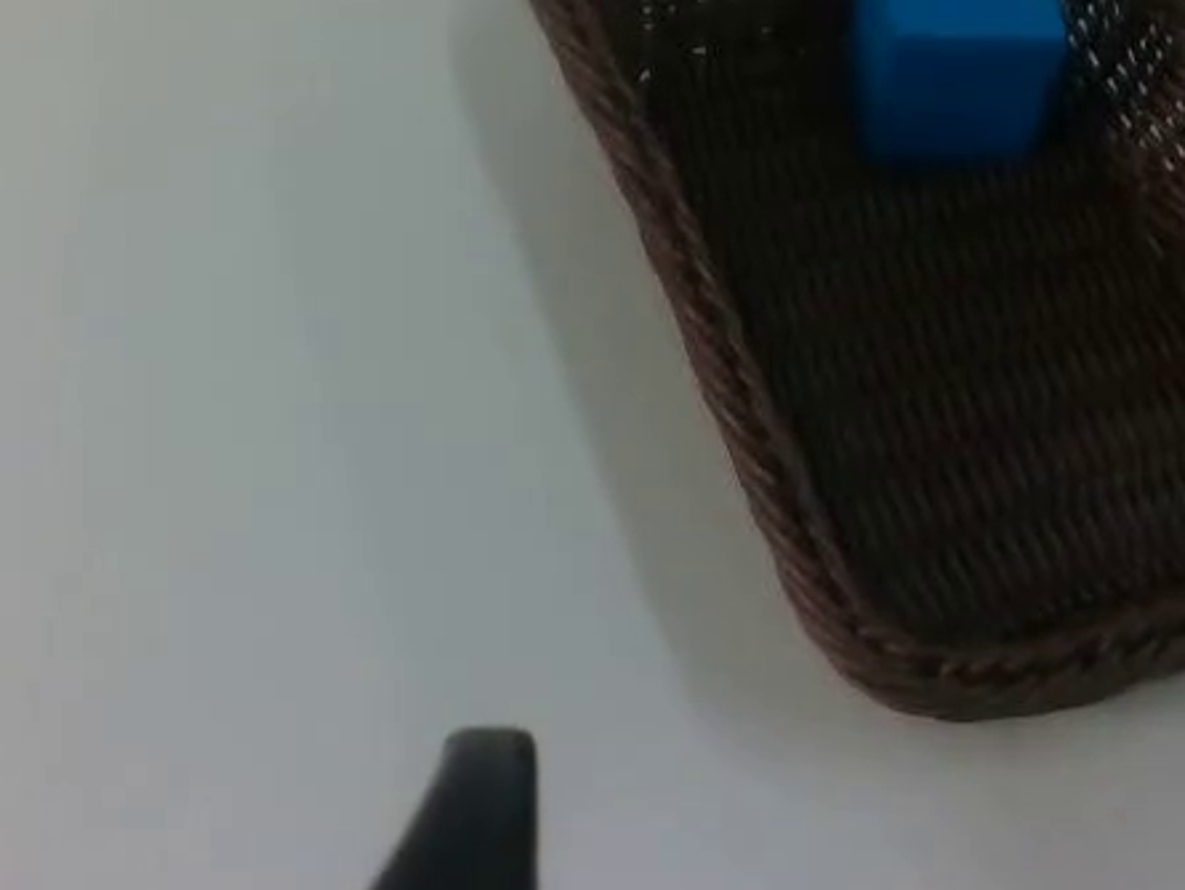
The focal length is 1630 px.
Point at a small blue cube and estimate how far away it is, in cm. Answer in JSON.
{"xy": [962, 25], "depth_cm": 46.2}
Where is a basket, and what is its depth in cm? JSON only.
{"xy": [1037, 406], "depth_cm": 45.7}
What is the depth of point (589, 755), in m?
0.41
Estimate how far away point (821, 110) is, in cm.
52.2
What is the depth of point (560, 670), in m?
0.42
